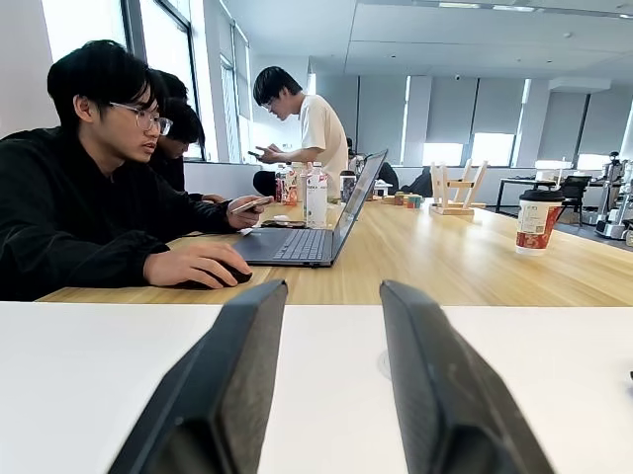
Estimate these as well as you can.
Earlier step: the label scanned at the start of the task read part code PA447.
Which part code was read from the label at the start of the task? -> The part code read from the label was PA447.
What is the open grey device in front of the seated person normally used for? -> It is a laptop, normally used for computing tasks such as typing, browsing and running programs.
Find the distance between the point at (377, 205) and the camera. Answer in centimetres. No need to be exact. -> 119 cm
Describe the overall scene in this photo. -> The photo shows a bright indoor workspace with a long wood-coloured tabletop and a white surface in front of it. People are gathered on the left side, some sitting and one standing, with drinks and other items on the tabletop. Two dark gripper fingers reach in from the bottom, and windows with blinds line the far wall.
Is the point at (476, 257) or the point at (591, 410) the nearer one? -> the point at (591, 410)
